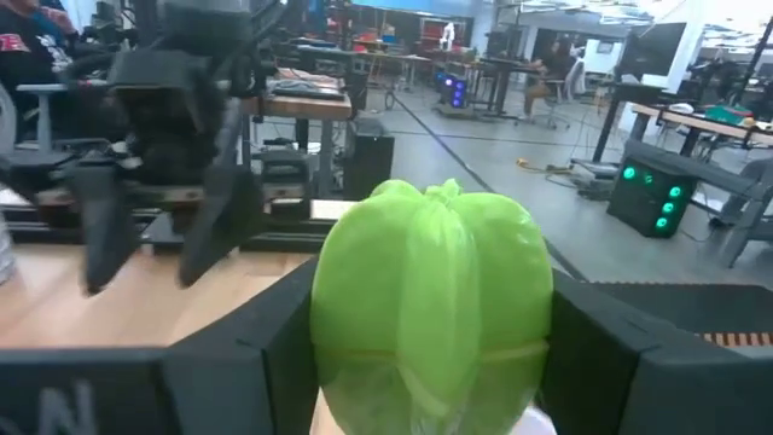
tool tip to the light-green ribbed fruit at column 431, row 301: 3.6 cm
